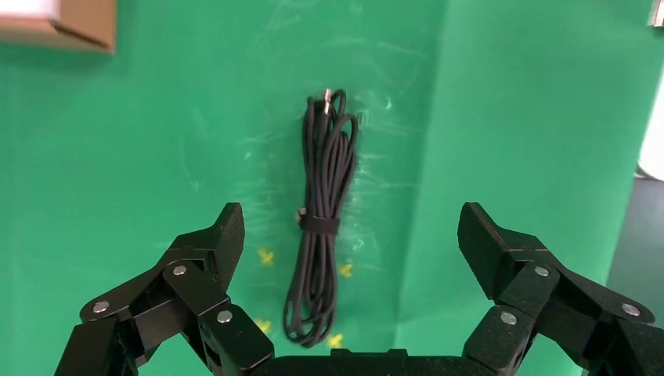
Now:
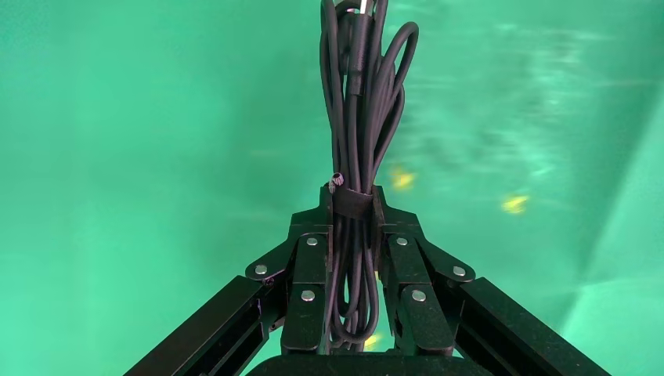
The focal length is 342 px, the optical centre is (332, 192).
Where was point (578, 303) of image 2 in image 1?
[398, 337]
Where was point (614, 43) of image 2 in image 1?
[386, 164]
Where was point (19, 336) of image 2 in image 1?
out of view
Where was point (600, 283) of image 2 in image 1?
[410, 322]
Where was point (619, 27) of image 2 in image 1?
[387, 154]
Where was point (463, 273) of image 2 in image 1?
on the gripper
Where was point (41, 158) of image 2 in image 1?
out of view
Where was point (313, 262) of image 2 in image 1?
on the gripper
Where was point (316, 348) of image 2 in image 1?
on the gripper
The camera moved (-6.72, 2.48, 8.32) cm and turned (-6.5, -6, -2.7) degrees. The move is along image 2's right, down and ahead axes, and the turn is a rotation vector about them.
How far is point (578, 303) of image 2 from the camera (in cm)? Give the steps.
In image 1: (398, 337)
Lens distortion: small
Corrected for the turn = (398, 337) rotated by (6.5, 6, 2.7) degrees = (427, 300)
Disparity in x = 427 - 578 = -151 px
Pixels from centre = 427 - 332 = 95 px
Depth = (focal length × move right - pixels from centre × move ahead) / disparity = (342 × (-6.72) - 95 × 8.32) / (-151) = (-2298.24 - 790.4) / (-151) = -3088.64 / (-151) = 20.5 cm
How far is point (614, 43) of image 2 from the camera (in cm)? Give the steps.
In image 1: (386, 164)
Lens distortion: small
Corrected for the turn = (386, 164) rotated by (6.5, 6, 2.7) degrees = (427, 127)
Disparity in x = 427 - 614 = -187 px
Pixels from centre = 427 - 332 = 95 px
Depth = (focal length × move right - pixels from centre × move ahead) / disparity = (342 × (-6.72) - 95 × 8.32) / (-187) = (-2298.24 - 790.4) / (-187) = -3088.64 / (-187) = 16.5 cm
